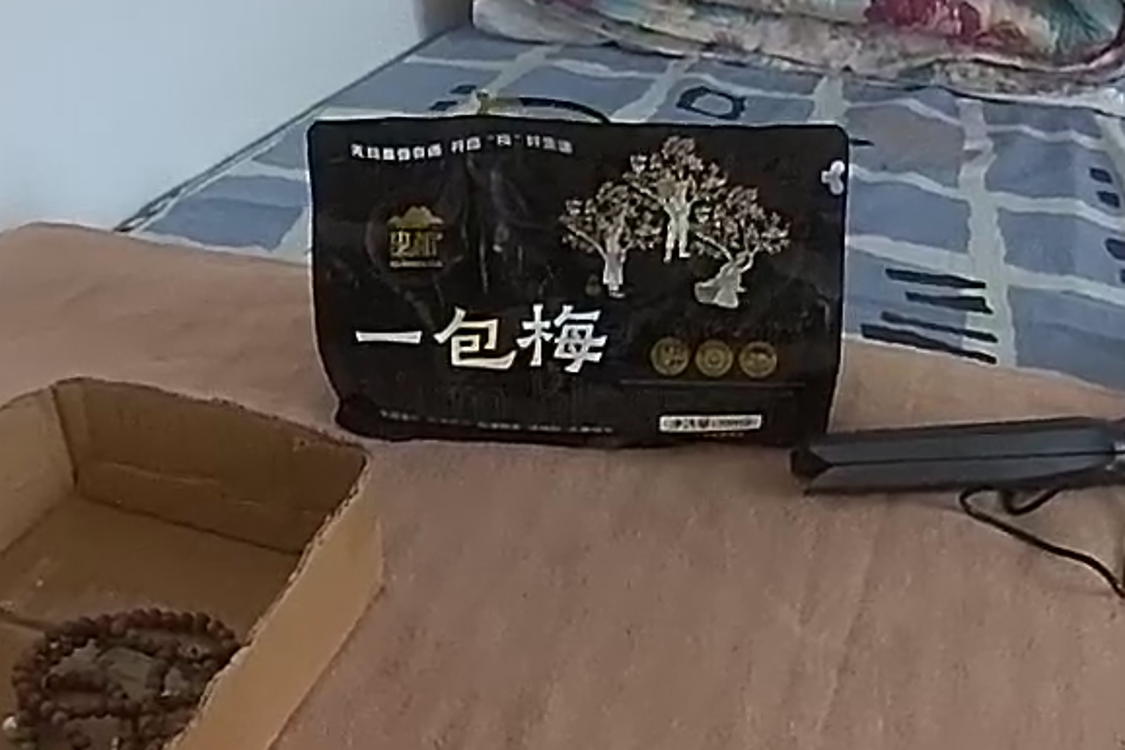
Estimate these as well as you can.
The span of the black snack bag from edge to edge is 5.7 inches.
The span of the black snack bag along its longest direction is 9.2 inches.
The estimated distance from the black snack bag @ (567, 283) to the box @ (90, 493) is 9.1 inches.
